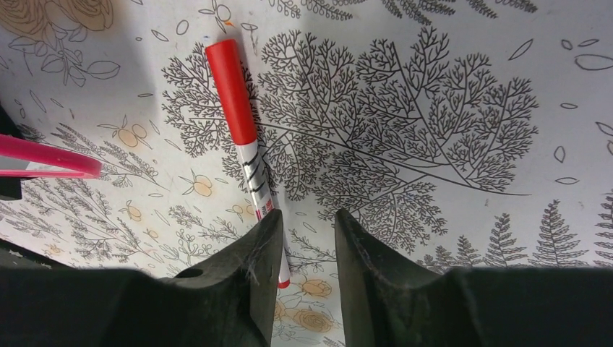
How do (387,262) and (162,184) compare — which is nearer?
(387,262)

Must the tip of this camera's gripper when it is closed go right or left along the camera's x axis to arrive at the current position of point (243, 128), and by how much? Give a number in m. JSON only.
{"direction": "left", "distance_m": 0.027}

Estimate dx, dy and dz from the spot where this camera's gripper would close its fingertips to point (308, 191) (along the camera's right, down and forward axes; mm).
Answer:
(0, -11, 4)

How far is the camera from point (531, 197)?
124 millimetres

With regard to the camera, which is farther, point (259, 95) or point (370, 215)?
point (370, 215)

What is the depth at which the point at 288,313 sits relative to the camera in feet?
0.732

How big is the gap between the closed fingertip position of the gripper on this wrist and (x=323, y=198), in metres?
0.012

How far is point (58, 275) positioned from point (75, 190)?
219 millimetres

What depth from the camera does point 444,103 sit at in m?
0.112

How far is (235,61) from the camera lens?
120 millimetres

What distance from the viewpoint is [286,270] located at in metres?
0.189

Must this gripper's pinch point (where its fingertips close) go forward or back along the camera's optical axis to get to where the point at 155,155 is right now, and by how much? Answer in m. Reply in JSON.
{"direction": "forward", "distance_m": 0.020}

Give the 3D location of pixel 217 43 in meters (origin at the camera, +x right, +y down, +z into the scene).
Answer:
(-0.034, -0.049, 0.115)

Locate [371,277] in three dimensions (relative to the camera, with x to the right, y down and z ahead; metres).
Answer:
(0.014, 0.022, 0.069)

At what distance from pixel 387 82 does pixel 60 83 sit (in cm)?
16.2

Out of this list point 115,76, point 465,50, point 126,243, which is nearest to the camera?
point 465,50

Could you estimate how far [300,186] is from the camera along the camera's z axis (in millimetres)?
153

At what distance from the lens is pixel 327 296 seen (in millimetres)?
199

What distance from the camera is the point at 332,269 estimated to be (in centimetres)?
18.2

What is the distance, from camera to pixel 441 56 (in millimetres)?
104

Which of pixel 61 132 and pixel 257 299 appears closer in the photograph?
pixel 257 299

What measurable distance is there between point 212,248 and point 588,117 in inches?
7.75

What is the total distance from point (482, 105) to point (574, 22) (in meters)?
0.032

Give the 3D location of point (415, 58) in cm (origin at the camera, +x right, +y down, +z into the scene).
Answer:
(3.6, -4.1, 10.7)

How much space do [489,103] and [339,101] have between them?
53 mm

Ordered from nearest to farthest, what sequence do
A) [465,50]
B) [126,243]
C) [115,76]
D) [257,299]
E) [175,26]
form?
[257,299] < [465,50] < [175,26] < [115,76] < [126,243]

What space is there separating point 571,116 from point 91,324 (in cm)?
13.6
